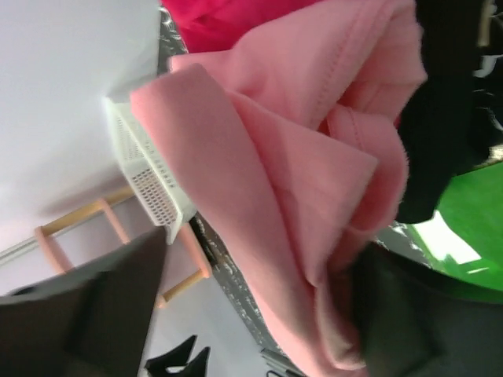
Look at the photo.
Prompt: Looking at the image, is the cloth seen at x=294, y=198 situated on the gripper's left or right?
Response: right

